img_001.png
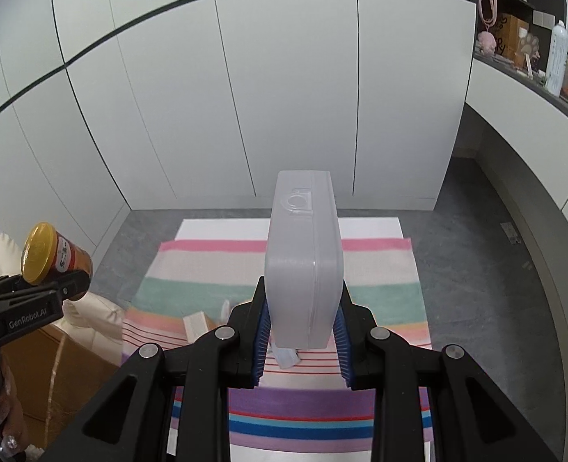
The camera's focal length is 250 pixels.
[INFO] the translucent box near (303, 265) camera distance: 0.087 m
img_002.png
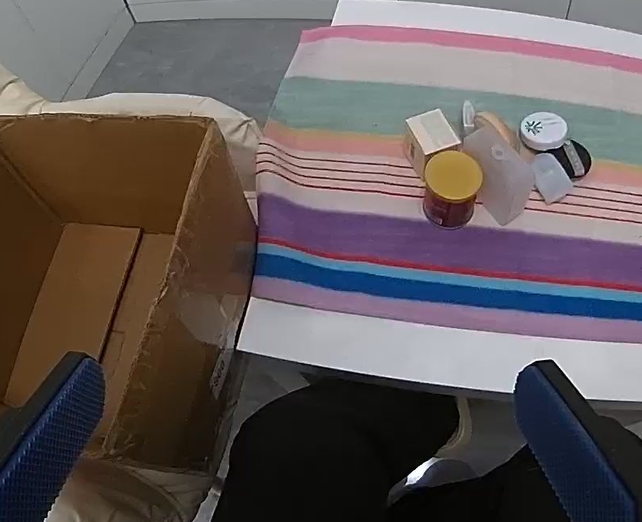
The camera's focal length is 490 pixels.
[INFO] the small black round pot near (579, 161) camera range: 0.495 m
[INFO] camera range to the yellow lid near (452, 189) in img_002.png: 0.452 m
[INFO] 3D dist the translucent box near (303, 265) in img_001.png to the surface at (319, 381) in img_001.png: 0.353 m
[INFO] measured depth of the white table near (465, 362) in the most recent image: 0.444 m
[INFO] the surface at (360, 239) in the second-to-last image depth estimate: 0.530 m
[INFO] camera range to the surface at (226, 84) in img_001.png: 0.817 m
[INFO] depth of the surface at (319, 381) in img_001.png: 0.351 m
